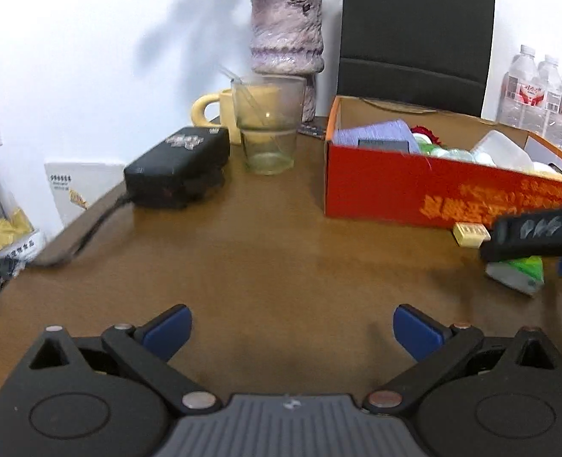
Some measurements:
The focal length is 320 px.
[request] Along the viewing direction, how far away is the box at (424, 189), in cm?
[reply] 24 centimetres
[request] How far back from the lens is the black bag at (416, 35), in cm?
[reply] 39 centimetres
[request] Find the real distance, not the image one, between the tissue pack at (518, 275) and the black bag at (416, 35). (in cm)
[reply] 39 centimetres
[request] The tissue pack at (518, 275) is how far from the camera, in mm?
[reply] 186 millimetres
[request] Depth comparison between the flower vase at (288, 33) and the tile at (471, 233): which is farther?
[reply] the flower vase
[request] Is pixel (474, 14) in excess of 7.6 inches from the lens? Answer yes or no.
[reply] yes
